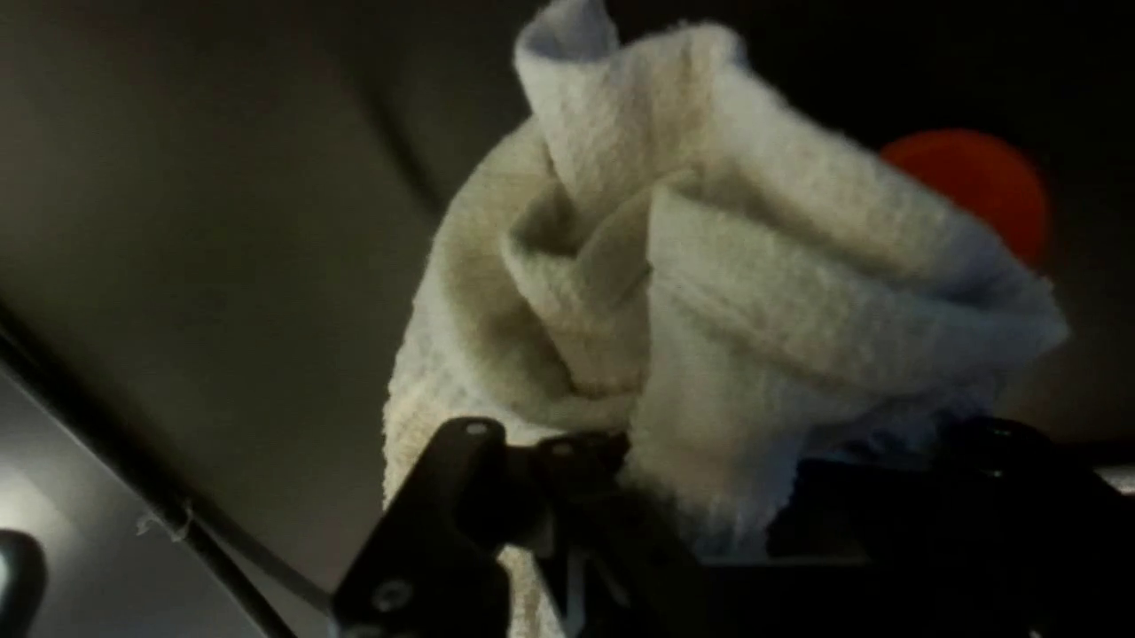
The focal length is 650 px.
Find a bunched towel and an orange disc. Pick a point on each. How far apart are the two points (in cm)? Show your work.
Bunched towel: pixel (771, 302), depth ~ 11.1 cm
Orange disc: pixel (984, 190), depth ~ 12.3 cm
Offset in the image plane ~ 4.9 cm
Depth offset = 12.3 - 11.1 = 1.2 cm
Total distance = sqrt(offset in the image plane**2 + depth offset**2) = sqrt(4.9**2 + 1.2**2) = 5.0 cm
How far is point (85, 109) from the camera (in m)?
0.180
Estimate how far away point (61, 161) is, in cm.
19.3
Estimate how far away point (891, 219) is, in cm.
10.9
